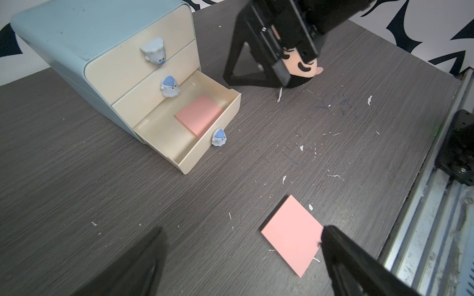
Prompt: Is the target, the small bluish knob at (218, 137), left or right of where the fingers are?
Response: left

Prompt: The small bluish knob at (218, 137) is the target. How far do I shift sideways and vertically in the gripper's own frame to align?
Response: left 3.9 cm / down 3.8 cm

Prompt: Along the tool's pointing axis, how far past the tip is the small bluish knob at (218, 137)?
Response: approximately 20.4 cm

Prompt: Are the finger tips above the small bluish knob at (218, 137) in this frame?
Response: no

